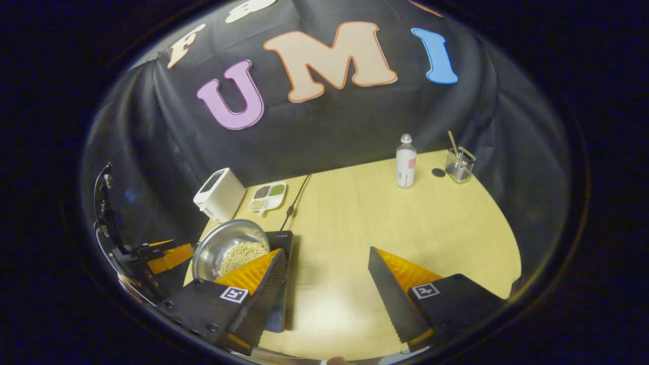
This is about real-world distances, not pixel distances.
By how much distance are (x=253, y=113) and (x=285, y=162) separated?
25.8cm

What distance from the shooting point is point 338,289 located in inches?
11.61

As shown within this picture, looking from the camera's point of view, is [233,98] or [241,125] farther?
[241,125]

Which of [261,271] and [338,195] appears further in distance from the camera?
[338,195]

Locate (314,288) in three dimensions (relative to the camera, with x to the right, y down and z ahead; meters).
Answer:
(-0.025, 0.270, 0.310)

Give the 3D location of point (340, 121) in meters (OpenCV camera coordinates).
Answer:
(0.053, -0.249, 0.508)

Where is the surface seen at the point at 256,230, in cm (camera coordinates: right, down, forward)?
(-15.4, 11.4, 33.3)

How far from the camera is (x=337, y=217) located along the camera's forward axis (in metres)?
0.471

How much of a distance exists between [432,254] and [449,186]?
0.277 m

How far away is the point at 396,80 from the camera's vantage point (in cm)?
38.0

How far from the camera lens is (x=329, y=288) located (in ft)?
0.993

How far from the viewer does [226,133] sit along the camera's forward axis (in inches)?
20.52

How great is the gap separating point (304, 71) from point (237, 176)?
577 millimetres

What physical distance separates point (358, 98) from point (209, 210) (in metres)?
0.690

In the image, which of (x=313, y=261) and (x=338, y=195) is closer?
(x=313, y=261)

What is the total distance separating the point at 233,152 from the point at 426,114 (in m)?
0.779

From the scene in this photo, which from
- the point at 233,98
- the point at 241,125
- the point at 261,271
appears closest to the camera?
the point at 261,271

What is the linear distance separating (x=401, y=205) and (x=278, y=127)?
1.621 ft

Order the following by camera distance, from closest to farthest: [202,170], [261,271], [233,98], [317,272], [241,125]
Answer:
[261,271]
[317,272]
[233,98]
[241,125]
[202,170]

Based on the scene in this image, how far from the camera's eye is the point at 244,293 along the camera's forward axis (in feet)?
0.211

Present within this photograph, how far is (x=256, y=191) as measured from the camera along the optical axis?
663 millimetres

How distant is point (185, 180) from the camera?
0.668 metres

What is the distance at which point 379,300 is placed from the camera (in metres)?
0.245
